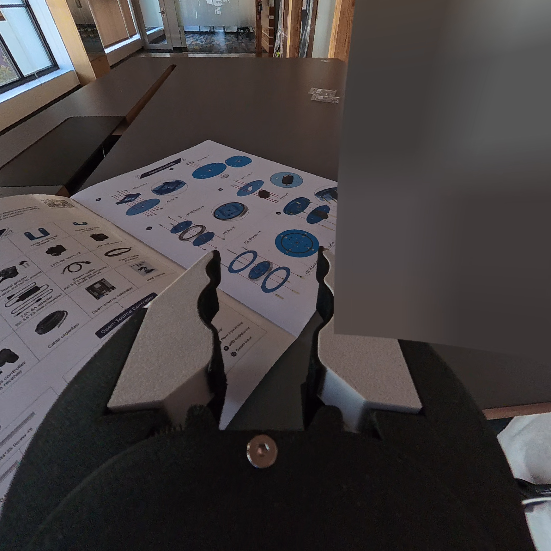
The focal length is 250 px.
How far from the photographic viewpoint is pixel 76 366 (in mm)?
131

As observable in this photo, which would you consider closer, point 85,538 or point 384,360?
point 85,538

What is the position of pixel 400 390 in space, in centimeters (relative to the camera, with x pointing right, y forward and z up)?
(3.2, 6.5, -2.9)

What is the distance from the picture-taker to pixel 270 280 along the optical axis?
19.8 cm

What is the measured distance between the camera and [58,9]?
4.280 meters

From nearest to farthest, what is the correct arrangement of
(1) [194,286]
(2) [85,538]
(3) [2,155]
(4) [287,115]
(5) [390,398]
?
(2) [85,538] → (5) [390,398] → (1) [194,286] → (3) [2,155] → (4) [287,115]

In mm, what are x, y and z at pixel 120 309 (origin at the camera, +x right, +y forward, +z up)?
(-96, 155, -21)

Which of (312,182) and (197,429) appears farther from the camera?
(312,182)

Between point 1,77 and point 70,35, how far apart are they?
1752 mm

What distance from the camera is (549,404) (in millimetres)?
147

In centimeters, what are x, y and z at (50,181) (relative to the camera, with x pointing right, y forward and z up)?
(-26.6, 29.3, 11.1)

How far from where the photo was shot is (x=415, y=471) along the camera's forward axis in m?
0.048

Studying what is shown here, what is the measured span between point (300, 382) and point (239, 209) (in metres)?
0.184

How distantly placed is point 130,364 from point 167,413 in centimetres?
1.9

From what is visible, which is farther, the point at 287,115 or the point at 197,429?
the point at 287,115

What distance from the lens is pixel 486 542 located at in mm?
41

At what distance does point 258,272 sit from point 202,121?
0.385 metres

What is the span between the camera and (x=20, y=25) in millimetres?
4050

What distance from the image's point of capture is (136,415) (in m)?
0.060

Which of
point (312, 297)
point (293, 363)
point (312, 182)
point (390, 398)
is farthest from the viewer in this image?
point (312, 182)

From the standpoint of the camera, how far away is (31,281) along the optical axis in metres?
0.164

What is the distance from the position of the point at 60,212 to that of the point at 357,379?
281 mm

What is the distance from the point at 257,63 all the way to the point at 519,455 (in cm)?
110.5
